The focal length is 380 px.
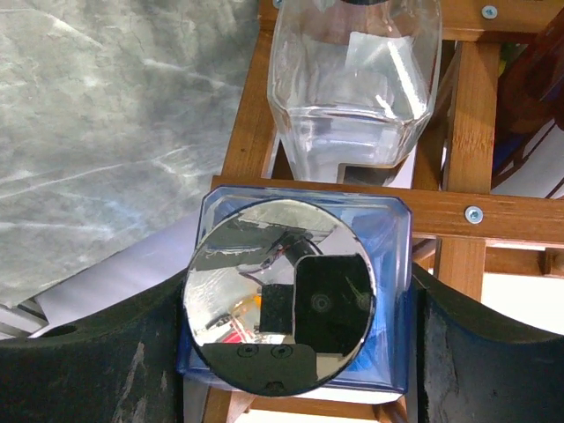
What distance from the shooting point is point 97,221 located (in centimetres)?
28.6

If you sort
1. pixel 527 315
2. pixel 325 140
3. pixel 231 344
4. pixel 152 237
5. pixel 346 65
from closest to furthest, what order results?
pixel 231 344 → pixel 346 65 → pixel 325 140 → pixel 152 237 → pixel 527 315

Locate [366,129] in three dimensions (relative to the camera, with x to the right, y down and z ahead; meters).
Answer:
(0.034, -0.033, 0.152)

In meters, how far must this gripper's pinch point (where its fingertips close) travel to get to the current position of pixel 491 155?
0.10

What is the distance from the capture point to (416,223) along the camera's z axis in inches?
6.23

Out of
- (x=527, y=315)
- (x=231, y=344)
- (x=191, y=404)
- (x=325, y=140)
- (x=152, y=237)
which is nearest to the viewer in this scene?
(x=231, y=344)

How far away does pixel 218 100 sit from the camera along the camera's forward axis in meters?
0.25

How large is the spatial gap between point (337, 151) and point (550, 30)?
0.331 ft

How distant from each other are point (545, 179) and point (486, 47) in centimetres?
7.8

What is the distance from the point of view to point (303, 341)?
0.09 meters

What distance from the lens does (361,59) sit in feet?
0.46

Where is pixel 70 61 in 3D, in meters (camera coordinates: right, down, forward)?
(-0.090, -0.064, 0.172)

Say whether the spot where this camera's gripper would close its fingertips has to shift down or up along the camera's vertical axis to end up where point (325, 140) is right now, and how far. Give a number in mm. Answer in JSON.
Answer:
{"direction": "up", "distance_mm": 49}

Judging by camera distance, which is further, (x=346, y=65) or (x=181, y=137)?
(x=181, y=137)

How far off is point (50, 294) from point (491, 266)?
385mm

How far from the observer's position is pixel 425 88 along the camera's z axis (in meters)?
0.14

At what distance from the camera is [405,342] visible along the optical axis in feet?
0.33

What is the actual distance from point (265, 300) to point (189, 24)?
0.509ft

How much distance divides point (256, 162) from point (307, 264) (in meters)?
0.10

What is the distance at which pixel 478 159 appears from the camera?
16.9 centimetres

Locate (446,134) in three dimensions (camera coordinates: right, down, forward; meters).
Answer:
(0.087, -0.041, 0.193)

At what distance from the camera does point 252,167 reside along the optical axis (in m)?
0.18

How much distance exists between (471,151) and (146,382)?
6.26 inches

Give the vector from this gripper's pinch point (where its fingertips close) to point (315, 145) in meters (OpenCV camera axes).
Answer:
(0.005, -0.047, 0.020)

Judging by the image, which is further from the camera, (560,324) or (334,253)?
(560,324)

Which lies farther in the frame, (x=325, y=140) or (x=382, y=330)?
(x=325, y=140)

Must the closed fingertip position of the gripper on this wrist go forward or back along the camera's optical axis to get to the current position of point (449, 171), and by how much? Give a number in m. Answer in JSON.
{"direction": "forward", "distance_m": 0.021}
